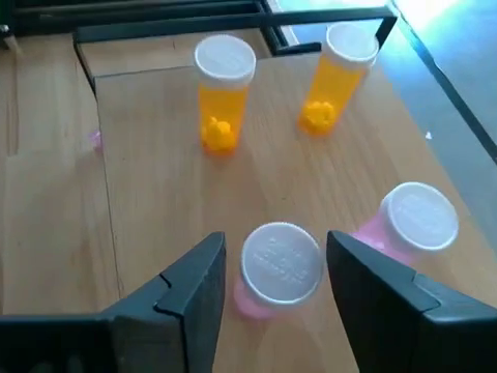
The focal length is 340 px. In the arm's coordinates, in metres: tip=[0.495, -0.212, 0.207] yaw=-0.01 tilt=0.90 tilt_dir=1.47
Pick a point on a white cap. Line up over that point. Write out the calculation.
White cap: at (281, 254)
Going straight down, the gripper lands at: (282, 244)
Gap right in the picture ≈ -0.001 m
Gap up in the picture ≈ -0.004 m
Picture right, in the arm's axes = (cos(yaw), sin(yaw)) = (cos(-0.01), sin(-0.01)) = (1.000, -0.010)
Picture up, in the arm's axes = (-sin(yaw), cos(yaw)) = (0.010, 1.000)
Move = gap right × picture right + gap up × picture up = -0.001 × (1.000, -0.010) + (-0.004) × (0.010, 1.000) = (-0.001, -0.004) m
Goal = tip + move = (0.495, -0.212) + (-0.001, -0.004) = (0.494, -0.216) m
Length of the move = √((-0.001)² + (-0.004)²) = 0.004 m
Lined up to begin with (within 0.02 m)? 0.004 < 0.02, so yes
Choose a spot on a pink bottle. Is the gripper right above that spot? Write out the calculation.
Pink bottle: at (412, 228)
Going straight down, the gripper lands at: (282, 244)
Gap right in the picture ≈ 0.047 m
Gap up in the picture ≈ 0.007 m
Picture right, in the arm's axes = (cos(yaw), sin(yaw)) = (cos(-0.01), sin(-0.01)) = (1.000, -0.010)
Picture up, in the arm's axes = (-sin(yaw), cos(yaw)) = (0.010, 1.000)
Move = gap right × picture right + gap up × picture up = 0.047 × (1.000, -0.010) + 0.007 × (0.010, 1.000) = (0.047, 0.007) m
Goal = tip + move = (0.495, -0.212) + (0.047, 0.007) = (0.542, -0.205) m
Length of the move = √(0.047² + 0.007²) = 0.048 m
Lined up (within 0.02 m)? 0.048 ≥ 0.02, so no
